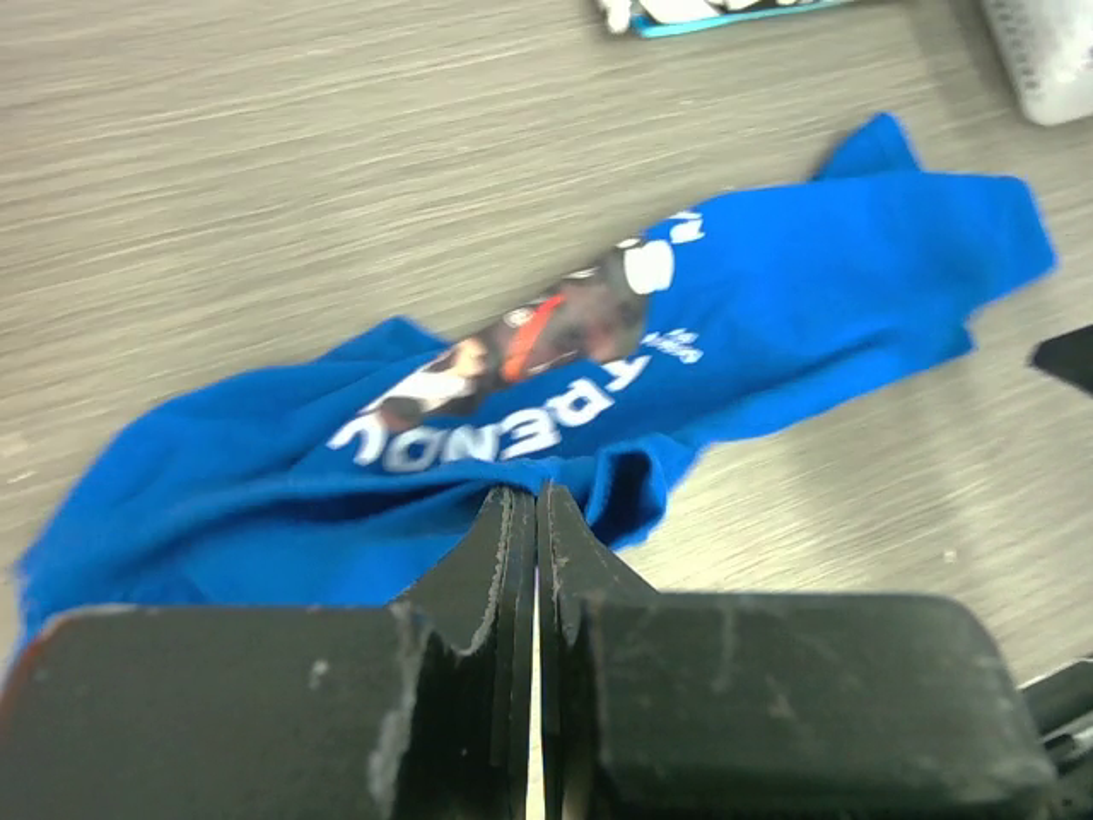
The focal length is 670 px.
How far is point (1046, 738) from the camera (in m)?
0.425
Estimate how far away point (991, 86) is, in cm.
49.3
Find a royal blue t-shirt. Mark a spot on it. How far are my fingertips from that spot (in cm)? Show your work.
Where the fingertips would meet: pixel (533, 496), depth ≈ 14.9 cm
Royal blue t-shirt: pixel (788, 299), depth ≈ 40.4 cm
Forward = object depth - fingertip depth = 40.4 - 14.9 = 25.5 cm
Right of the fingertips ≈ 14.8 cm
Down from the fingertips ≈ -8.7 cm
Straight-line distance = sqrt(forward^2 + right^2 + down^2) = sqrt(25.5^2 + 14.8^2 + (-8.7)^2) = 30.7 cm
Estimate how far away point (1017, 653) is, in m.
0.435
